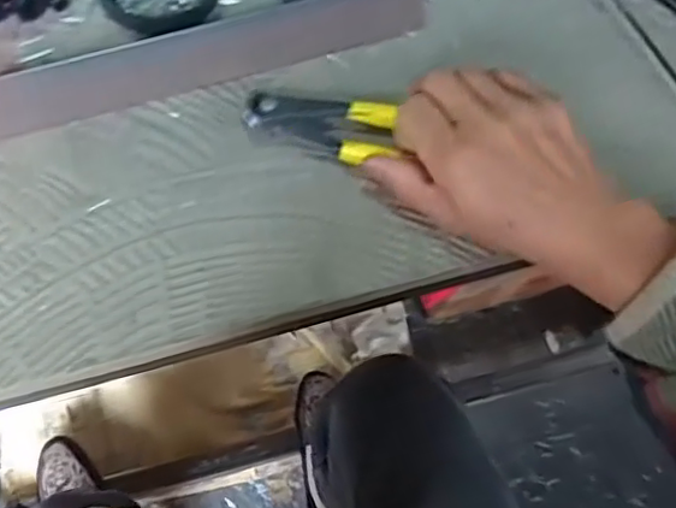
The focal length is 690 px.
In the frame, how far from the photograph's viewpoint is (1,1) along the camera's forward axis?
41.7cm

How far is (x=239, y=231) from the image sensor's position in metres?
0.39

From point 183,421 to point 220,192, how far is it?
68.9cm

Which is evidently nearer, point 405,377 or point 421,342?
point 405,377

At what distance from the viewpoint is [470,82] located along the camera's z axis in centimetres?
39.0

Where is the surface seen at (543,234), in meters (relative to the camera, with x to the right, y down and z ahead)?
(0.096, -0.009, 0.372)

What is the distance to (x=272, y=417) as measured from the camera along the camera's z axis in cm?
108.4

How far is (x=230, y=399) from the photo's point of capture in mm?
1033

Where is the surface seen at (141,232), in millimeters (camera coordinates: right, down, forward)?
(-112, -12, 379)

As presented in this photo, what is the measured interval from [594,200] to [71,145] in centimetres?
28.5

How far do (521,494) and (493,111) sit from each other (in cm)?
93.2

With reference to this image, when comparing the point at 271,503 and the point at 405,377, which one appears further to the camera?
the point at 271,503

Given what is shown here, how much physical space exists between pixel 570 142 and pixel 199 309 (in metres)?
0.21

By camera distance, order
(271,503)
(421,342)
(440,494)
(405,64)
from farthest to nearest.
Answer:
(421,342) → (271,503) → (440,494) → (405,64)

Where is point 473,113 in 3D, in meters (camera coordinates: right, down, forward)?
(0.064, -0.071, 0.377)

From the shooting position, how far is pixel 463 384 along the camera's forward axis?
1027mm

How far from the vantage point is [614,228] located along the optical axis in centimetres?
36.6

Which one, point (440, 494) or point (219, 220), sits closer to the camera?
point (219, 220)

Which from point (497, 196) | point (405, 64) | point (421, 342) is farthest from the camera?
point (421, 342)

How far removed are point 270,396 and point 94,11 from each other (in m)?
0.73

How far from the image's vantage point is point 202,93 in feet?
1.42

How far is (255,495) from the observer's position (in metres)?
1.08

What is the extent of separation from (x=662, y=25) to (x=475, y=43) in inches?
4.69
